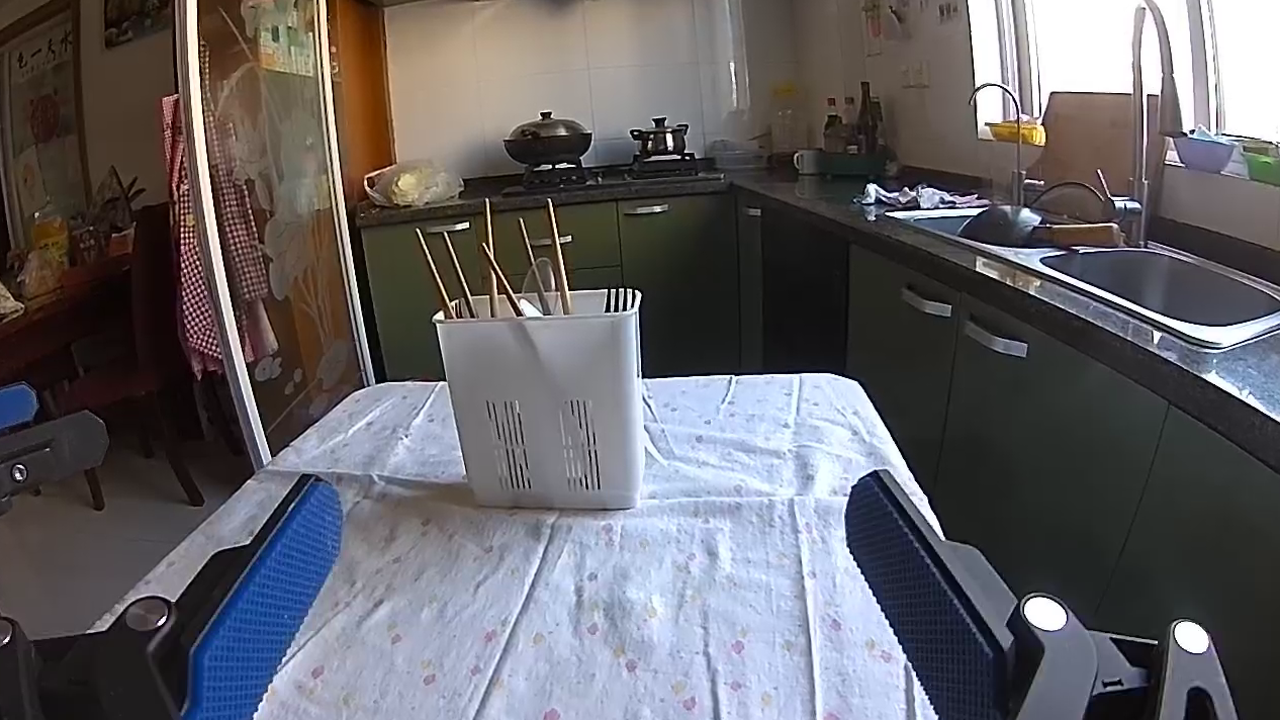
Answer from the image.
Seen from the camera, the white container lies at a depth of 44.0cm.
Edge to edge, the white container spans 14.1cm.
